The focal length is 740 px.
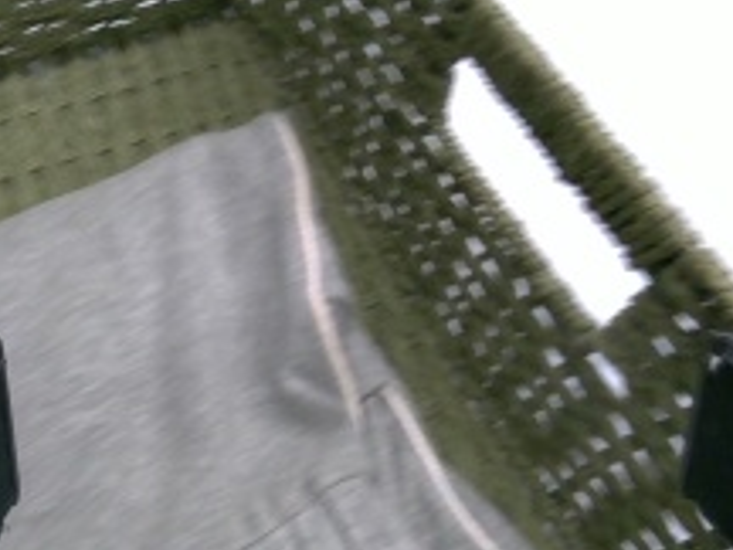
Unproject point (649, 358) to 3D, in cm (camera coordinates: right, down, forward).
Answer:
(6.5, 2.0, 18.0)

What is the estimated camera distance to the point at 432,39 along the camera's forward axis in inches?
8.40

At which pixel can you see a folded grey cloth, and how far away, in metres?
[113, 426], 0.214 metres

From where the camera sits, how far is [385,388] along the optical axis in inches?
9.35

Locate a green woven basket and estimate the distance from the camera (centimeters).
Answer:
[436, 202], 24.0 centimeters

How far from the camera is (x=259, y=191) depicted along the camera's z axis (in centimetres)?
24.5

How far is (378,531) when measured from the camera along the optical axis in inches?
8.46

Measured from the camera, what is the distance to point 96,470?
20.6cm

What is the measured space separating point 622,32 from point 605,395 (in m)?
0.26

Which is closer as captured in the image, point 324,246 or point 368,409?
point 368,409

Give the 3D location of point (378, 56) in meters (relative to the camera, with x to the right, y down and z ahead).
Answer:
(0.003, -0.069, 0.242)

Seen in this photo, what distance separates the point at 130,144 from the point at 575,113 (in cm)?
17.8

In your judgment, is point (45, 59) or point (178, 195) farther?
point (45, 59)

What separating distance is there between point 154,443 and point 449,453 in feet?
0.31

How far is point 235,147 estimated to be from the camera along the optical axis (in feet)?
0.82

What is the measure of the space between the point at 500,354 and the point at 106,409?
0.12 m

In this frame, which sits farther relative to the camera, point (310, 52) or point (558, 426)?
point (310, 52)

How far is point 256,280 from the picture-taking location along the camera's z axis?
240 millimetres

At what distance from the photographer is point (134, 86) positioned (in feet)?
0.99
